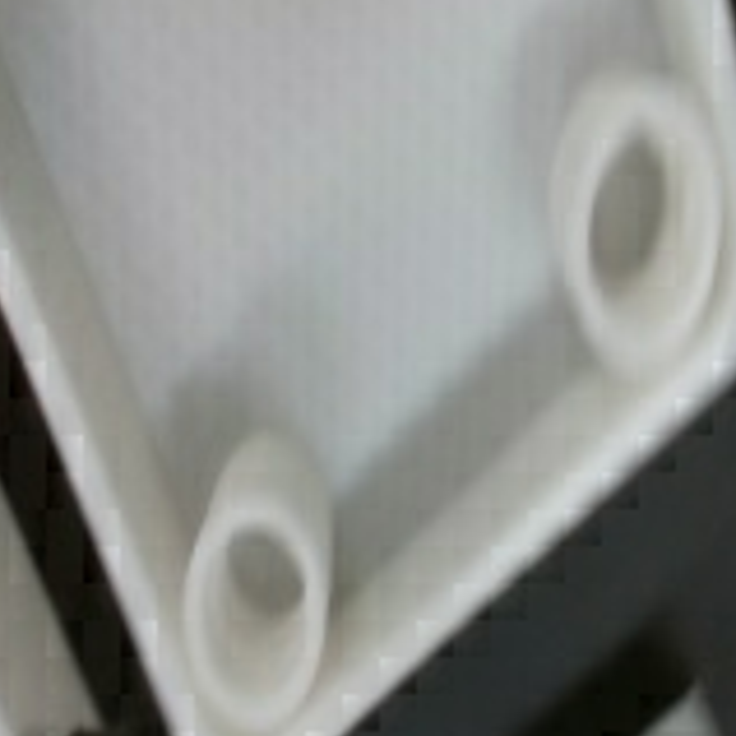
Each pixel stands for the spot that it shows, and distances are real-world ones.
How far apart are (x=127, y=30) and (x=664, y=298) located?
5.26 inches

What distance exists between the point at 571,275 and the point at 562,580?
0.062 m

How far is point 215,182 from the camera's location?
18.9 cm

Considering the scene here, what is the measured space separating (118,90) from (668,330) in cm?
13.6

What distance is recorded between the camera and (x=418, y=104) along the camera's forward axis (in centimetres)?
18.4

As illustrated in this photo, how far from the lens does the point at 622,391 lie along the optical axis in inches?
6.83

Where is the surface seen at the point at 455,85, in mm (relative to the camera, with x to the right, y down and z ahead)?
(22, -40, 183)

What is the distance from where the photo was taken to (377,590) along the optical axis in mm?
199

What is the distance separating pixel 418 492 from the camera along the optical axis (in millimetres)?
200

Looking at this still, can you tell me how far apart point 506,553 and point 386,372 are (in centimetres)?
4.3

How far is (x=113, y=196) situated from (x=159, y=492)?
0.146 ft

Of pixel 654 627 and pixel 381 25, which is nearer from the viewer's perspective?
pixel 381 25

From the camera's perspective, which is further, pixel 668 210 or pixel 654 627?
pixel 654 627

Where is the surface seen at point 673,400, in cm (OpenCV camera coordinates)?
(7.1, 0.4, 16.7)

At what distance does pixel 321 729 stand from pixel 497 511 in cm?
5.4

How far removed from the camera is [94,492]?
7.01 inches

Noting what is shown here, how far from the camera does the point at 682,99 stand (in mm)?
154

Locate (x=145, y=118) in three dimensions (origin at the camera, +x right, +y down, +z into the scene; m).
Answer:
(-0.055, -0.035, 0.187)

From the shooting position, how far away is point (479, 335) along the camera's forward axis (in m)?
0.193

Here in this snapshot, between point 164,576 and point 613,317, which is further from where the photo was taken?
point 164,576

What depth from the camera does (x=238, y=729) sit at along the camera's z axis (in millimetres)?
185
